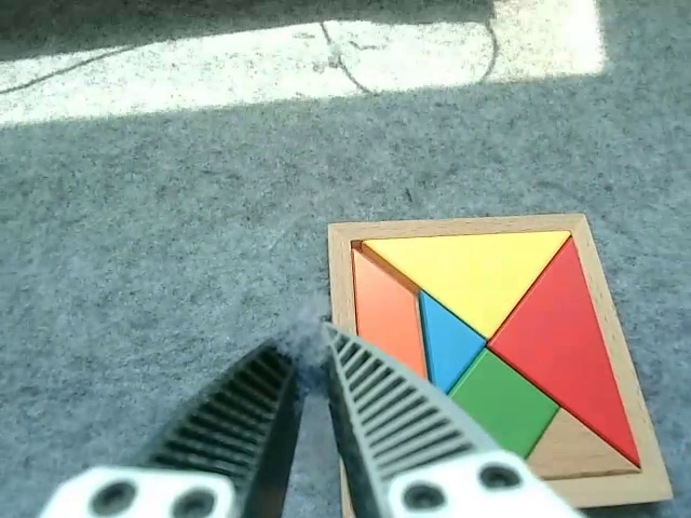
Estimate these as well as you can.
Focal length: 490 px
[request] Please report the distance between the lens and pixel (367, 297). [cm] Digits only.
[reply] 21.1
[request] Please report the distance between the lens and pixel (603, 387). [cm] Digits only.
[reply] 19.2
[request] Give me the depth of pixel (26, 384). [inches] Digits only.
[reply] 7.7
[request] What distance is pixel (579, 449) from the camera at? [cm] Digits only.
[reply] 18.2
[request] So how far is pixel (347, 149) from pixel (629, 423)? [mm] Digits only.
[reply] 175
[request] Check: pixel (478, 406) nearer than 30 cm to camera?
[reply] yep
